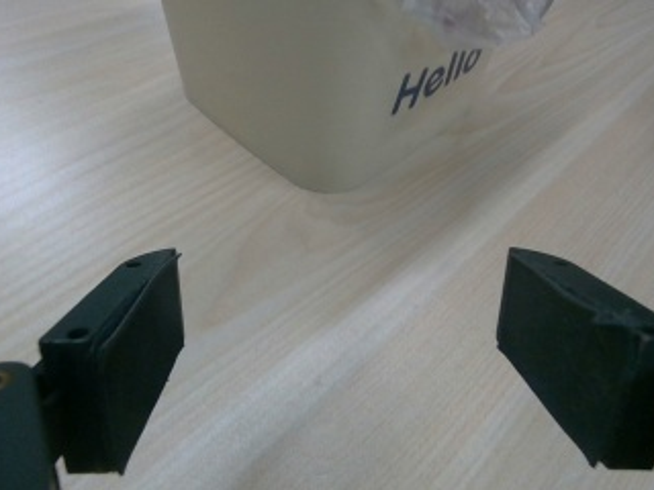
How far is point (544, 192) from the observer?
0.239 metres

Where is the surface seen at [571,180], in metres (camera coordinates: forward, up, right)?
(0.247, 0.035, 0.133)

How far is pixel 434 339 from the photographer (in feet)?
0.588

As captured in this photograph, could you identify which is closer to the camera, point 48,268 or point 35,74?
point 48,268

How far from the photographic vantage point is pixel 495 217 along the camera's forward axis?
0.736ft

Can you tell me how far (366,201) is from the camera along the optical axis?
0.736 ft

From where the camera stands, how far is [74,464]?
68 mm

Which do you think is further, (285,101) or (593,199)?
(593,199)

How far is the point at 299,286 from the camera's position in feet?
0.623

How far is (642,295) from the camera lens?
0.664ft

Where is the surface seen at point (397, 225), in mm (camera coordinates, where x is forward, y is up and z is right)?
(215, 9, 34)

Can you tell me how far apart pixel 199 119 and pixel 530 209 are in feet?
0.618

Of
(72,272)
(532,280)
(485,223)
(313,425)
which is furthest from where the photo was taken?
(485,223)

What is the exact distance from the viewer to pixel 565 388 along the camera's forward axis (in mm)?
80

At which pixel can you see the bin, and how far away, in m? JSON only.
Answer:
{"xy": [305, 92], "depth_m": 0.183}

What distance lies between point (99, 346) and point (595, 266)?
0.708ft

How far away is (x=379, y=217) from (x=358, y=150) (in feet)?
0.113

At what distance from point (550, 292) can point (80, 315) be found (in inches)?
3.20
